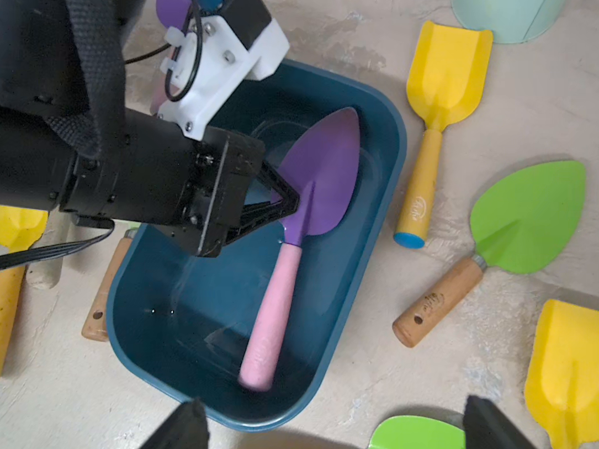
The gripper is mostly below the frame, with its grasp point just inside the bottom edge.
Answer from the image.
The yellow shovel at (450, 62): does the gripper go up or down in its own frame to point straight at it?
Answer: up
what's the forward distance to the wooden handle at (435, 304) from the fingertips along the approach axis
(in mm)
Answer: 160 millimeters
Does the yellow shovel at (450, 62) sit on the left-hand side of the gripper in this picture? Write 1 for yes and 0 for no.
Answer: 0
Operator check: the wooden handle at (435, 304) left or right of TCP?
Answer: right
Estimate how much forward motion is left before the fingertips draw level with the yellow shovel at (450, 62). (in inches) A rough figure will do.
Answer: 13 inches
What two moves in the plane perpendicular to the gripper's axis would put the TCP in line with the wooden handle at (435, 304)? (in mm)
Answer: right 76 millimeters, then down 95 millimeters
